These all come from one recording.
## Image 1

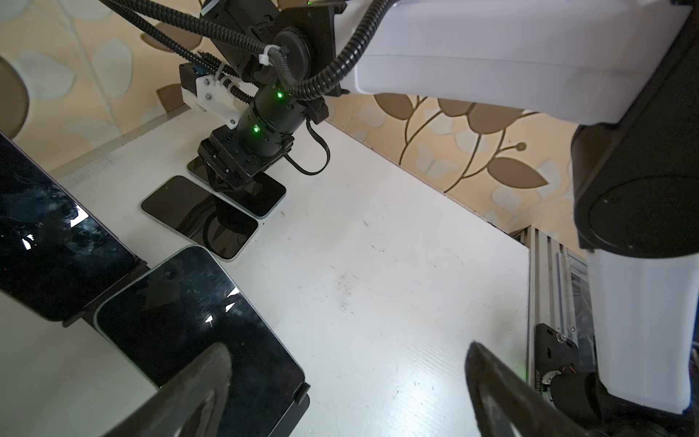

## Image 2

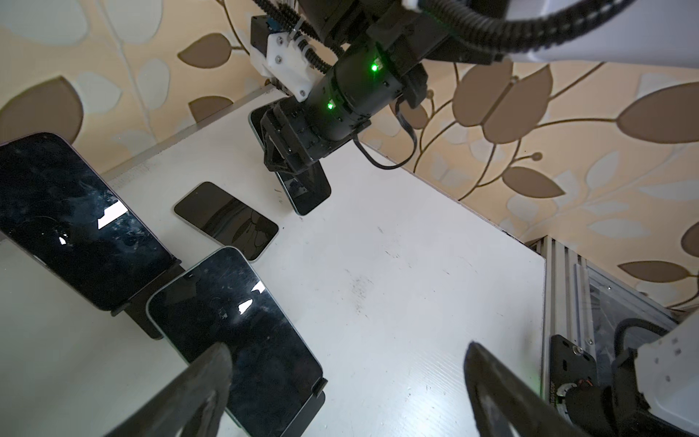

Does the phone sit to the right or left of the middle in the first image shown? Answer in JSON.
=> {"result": "left"}
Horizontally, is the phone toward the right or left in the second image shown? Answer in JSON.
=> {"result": "left"}
